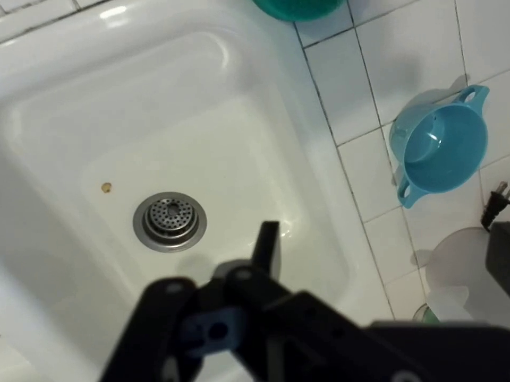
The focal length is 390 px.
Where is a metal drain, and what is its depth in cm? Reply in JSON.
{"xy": [169, 219], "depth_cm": 63.2}
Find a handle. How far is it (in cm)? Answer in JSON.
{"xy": [475, 89], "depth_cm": 39.1}
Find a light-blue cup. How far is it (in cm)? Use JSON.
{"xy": [438, 133], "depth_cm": 45.6}
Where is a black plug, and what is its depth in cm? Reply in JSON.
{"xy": [499, 200], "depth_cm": 51.8}
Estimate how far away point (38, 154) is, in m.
0.530
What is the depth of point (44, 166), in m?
0.540
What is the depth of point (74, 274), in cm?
56.6
